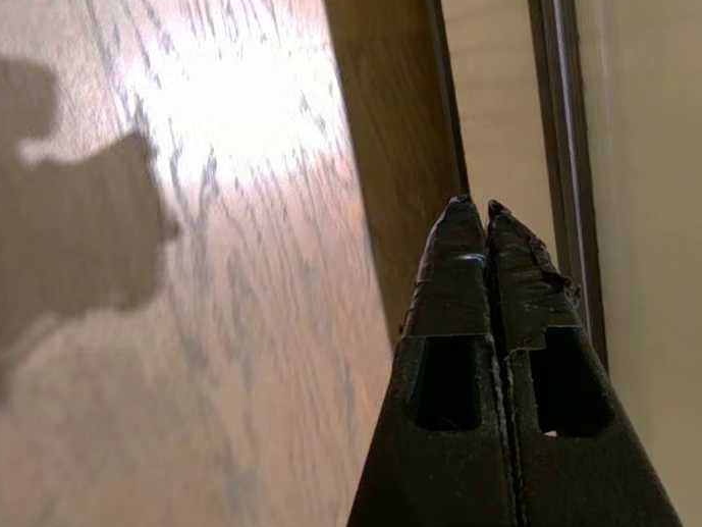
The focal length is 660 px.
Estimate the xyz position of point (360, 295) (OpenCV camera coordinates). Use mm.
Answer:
(10, 29, 619)

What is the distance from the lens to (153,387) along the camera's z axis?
1.870 feet

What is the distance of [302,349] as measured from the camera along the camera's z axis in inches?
23.86

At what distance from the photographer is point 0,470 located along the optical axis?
1.756ft

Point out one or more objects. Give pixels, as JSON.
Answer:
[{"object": "handle strip", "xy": [560, 98]}]

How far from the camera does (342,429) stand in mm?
631

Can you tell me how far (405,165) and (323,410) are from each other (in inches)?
9.45

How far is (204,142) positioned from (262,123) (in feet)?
0.164

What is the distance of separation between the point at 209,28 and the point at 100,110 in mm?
108

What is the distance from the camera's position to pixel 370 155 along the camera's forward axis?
59.8 cm

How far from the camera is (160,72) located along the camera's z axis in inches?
21.27

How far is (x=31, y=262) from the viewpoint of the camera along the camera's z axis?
53.2 centimetres

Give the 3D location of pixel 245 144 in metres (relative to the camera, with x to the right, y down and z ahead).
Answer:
(-0.087, -0.100, 0.564)

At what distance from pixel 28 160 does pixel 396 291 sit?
1.055ft

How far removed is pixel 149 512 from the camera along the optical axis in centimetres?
58.4
